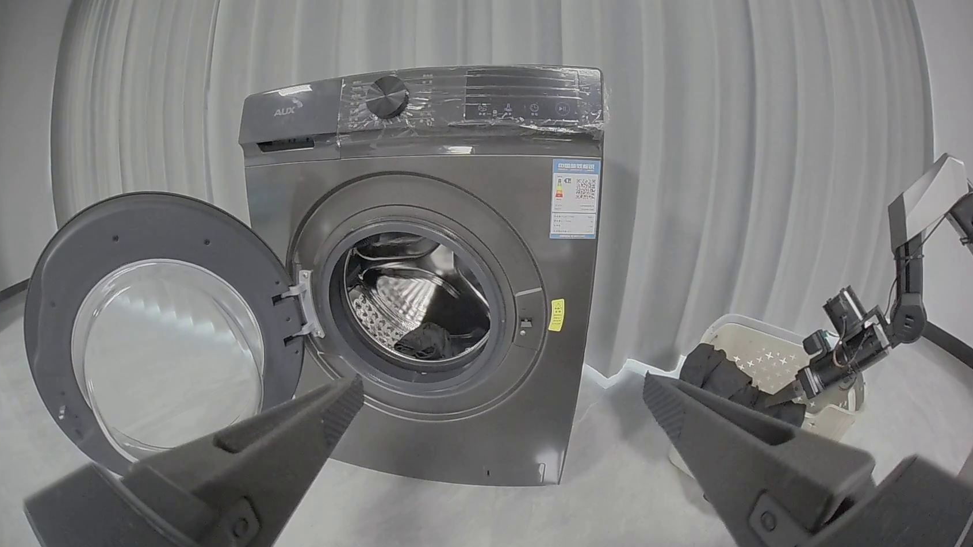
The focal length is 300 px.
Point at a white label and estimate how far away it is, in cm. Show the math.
Pixel: (575, 179)
Edges: (574, 238), (576, 159)
Apparent size = √((576 − 574)² + (238 − 159)²) = 79 px
Physical size ≈ 11.0 cm
Distance from the camera = focal length × physical size ÷ apparent size = 300 × 11.0 ÷ 79 = 41.8 cm
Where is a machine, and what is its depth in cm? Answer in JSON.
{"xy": [407, 161], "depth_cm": 40.2}
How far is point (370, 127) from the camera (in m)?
0.385
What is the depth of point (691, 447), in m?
0.064
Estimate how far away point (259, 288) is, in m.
0.383
